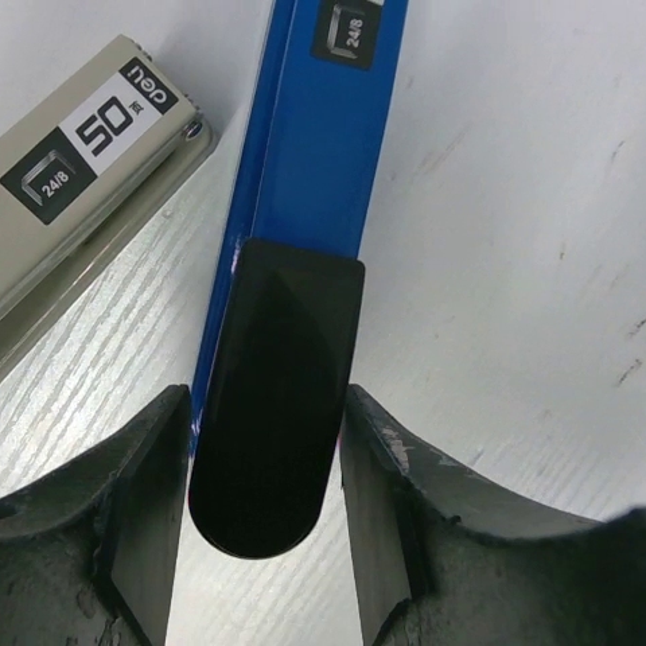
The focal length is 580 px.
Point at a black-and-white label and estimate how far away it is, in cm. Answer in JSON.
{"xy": [46, 181], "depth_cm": 11.8}
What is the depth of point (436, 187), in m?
0.165
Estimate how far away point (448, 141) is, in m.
0.163
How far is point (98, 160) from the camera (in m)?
0.121
